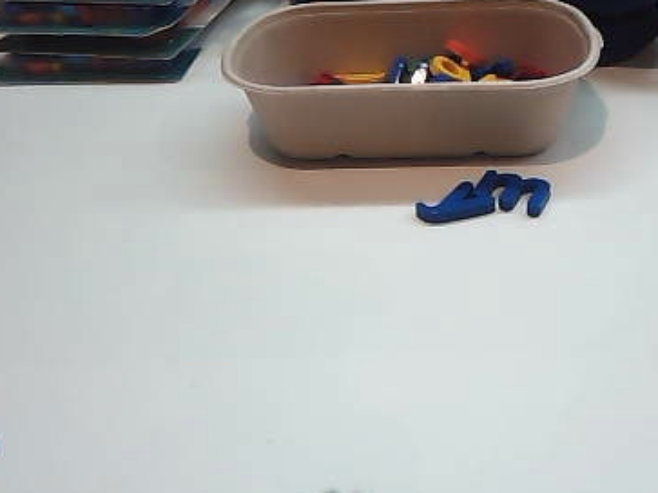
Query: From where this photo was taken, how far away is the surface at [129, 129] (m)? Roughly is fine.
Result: 0.48 m
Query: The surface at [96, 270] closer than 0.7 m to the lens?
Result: Yes
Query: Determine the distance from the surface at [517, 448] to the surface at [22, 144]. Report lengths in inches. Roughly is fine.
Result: 13 in
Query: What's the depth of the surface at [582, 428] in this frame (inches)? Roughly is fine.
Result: 11 in
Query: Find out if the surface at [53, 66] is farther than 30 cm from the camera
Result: Yes
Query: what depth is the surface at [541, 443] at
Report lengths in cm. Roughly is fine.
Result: 27 cm
